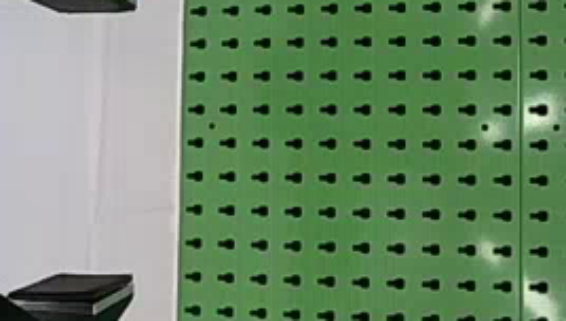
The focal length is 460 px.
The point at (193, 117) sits 78.2 cm from the camera.
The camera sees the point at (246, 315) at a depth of 70.7 cm.
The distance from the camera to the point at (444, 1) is 67.6 cm.
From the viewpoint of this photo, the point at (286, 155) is 71.2 cm away.
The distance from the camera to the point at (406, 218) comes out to 65.2 cm.
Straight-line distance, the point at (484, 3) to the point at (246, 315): 59.6 cm.
